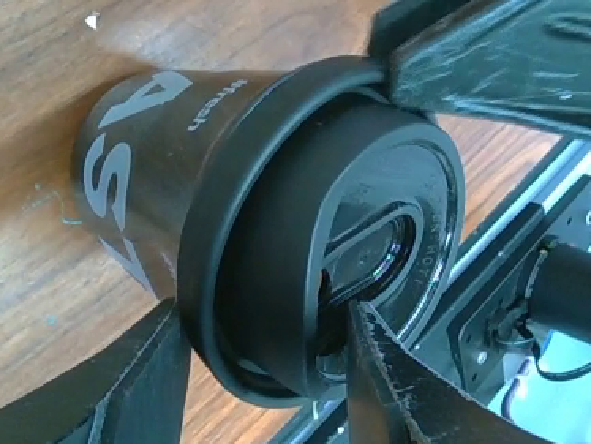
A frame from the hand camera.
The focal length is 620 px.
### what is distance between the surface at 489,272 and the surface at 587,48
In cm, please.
30.2 cm

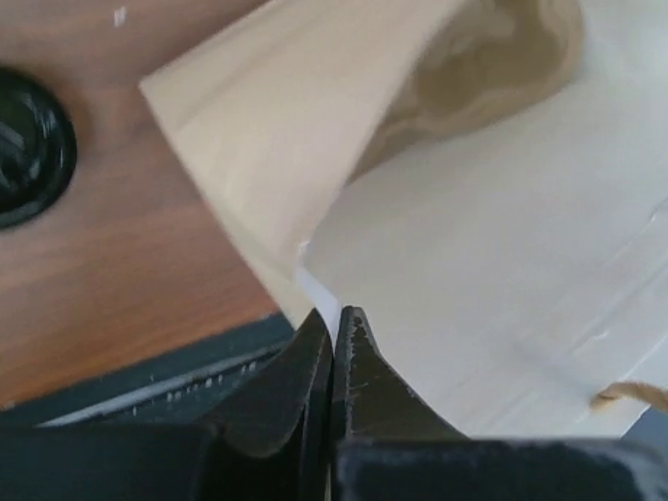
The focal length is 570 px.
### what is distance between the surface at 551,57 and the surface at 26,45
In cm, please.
36.8 cm

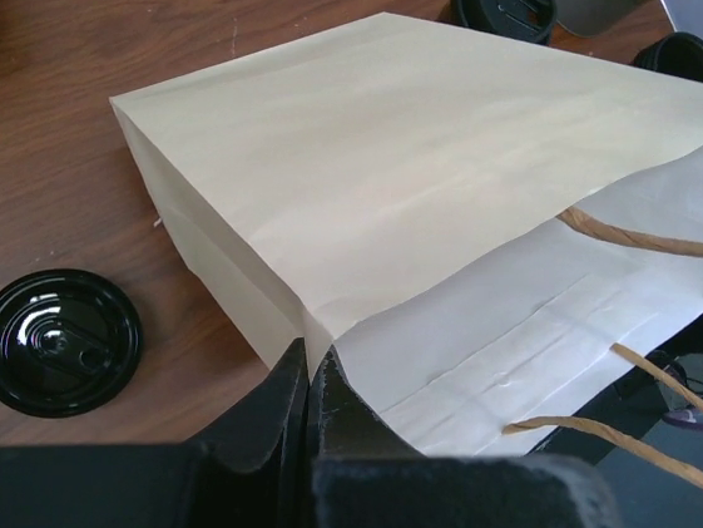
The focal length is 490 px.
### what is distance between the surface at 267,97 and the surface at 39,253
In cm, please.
21.1 cm

